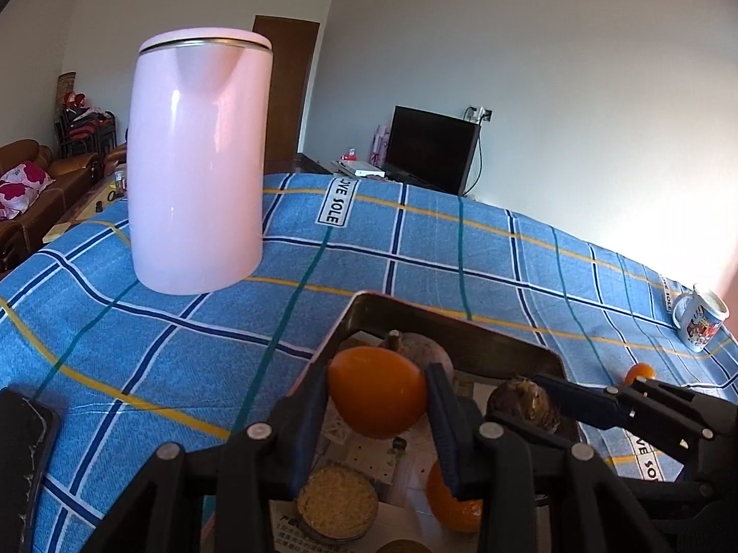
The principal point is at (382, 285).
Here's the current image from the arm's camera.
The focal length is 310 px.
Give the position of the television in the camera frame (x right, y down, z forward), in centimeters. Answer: 33.9, -84.5, 165.3
